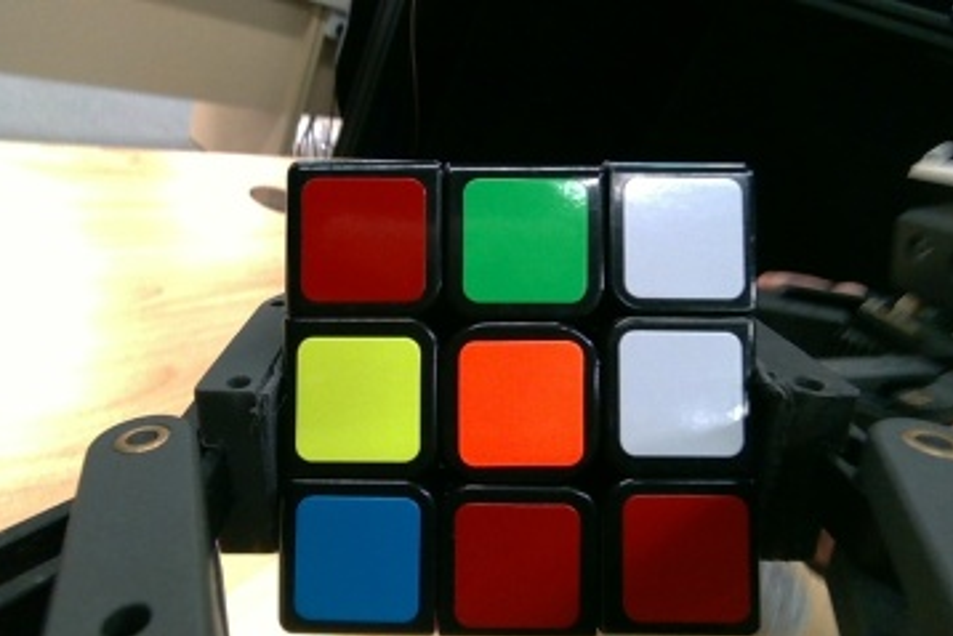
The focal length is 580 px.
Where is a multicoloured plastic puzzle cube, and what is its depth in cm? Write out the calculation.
Position in the image: (517, 440)
Edge pixels: (288, 399), (746, 399)
Apparent size = 746 - 288 = 458 px
Actual size ~ 6.2 cm
Depth = focal length * actual size / apparent size = 580 * 6.2 / 458 = 7.9 cm
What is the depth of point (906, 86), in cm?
89.9
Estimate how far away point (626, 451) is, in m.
0.078
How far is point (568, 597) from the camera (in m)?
0.078
